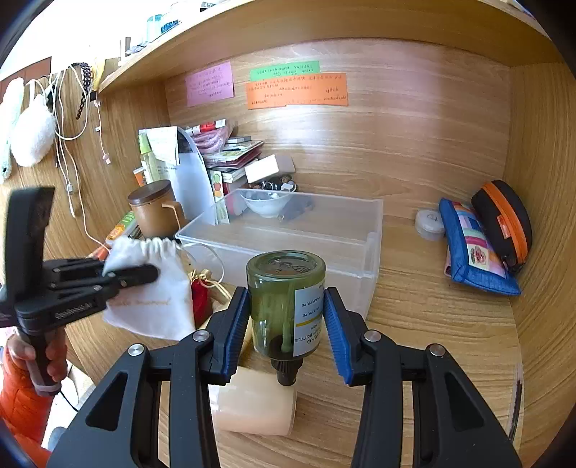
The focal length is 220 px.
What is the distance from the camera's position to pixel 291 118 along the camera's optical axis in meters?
0.39

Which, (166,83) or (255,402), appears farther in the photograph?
(166,83)

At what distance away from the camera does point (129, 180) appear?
0.44m

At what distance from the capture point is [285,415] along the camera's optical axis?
118mm

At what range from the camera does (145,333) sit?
0.579ft

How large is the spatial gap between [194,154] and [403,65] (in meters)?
0.40

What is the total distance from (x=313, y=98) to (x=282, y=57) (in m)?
0.11

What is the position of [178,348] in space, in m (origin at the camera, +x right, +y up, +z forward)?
(-0.038, -0.039, 0.066)

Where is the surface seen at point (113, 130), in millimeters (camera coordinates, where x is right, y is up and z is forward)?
(-393, 252, 353)

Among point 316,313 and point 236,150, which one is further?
point 236,150

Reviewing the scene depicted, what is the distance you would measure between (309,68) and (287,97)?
0.239 ft

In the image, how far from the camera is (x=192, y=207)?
0.46m

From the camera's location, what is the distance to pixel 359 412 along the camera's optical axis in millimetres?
147

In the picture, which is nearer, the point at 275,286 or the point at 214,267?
the point at 275,286

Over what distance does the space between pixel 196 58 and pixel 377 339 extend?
0.49 metres

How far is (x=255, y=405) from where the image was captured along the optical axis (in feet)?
0.39

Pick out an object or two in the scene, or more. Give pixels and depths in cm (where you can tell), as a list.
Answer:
- red pouch [199,299]: 24.2 cm
- white bowl [266,203]: 38.6 cm
- clear plastic bin [374,223]
- black-and-orange case [504,223]
- green bottle [286,302]: 10.0 cm
- lidded brown mug [153,207]: 33.1 cm

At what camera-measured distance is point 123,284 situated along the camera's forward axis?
0.515 feet
